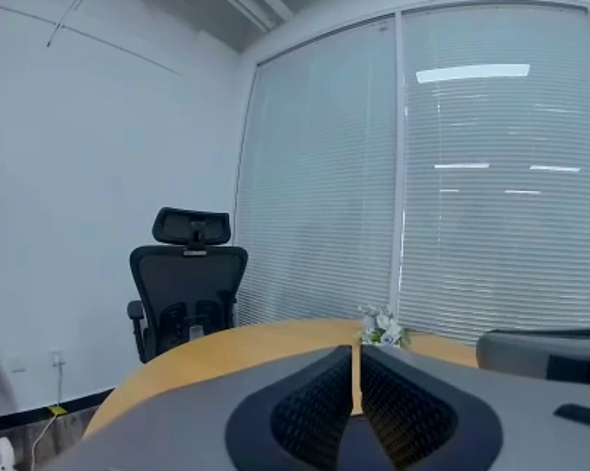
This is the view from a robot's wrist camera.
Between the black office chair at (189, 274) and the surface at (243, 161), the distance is 85.9 centimetres.
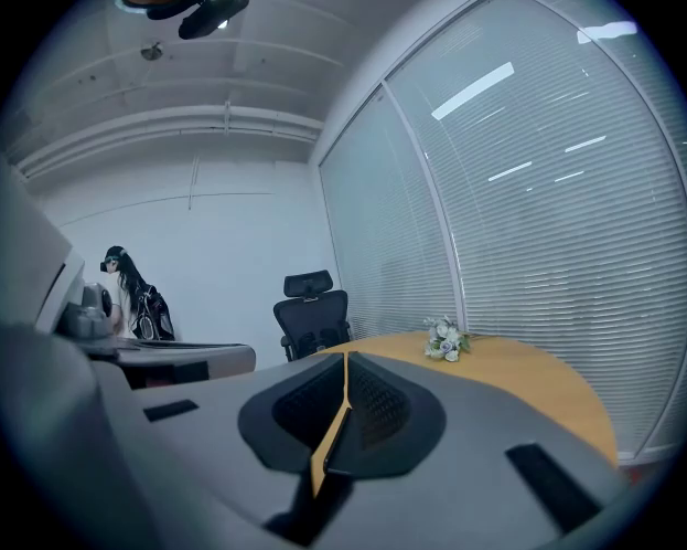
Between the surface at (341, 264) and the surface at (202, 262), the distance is 126.6 centimetres.
